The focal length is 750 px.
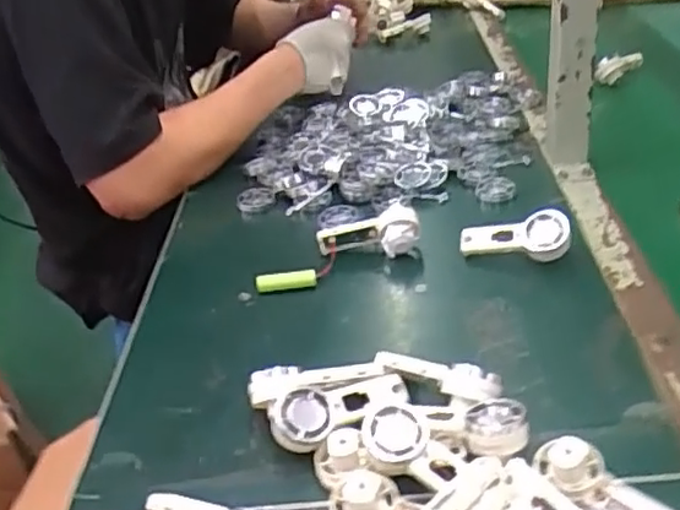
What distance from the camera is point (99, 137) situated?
740 millimetres

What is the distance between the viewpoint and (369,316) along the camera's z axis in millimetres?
613

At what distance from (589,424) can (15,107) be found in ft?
2.22

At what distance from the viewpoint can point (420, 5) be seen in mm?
1326

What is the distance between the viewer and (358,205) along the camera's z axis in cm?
74.4

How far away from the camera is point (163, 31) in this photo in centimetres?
96.6

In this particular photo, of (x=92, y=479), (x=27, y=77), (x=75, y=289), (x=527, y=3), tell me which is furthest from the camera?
(x=527, y=3)

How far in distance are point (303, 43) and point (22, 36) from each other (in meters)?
0.30

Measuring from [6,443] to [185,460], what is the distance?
68.2cm

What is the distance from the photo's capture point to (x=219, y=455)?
508 millimetres

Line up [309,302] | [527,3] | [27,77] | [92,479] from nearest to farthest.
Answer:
[92,479] < [309,302] < [27,77] < [527,3]

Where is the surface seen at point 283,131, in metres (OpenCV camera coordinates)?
(-0.067, -0.148, 0.897)

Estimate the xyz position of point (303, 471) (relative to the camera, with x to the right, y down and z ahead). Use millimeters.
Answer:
(-23, 139, 488)

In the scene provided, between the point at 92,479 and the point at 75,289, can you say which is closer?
the point at 92,479

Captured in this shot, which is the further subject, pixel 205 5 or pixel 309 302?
pixel 205 5

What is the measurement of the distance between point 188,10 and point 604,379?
834 mm

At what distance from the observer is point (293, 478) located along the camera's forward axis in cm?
48.4

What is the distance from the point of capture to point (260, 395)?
51.4cm

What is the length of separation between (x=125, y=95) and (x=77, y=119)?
56mm

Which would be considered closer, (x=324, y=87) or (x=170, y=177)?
(x=170, y=177)

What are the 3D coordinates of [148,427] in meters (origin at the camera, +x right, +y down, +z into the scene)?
(-0.133, 0.120, 0.534)

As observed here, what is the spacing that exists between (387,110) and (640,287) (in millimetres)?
387

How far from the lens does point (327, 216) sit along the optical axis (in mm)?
735
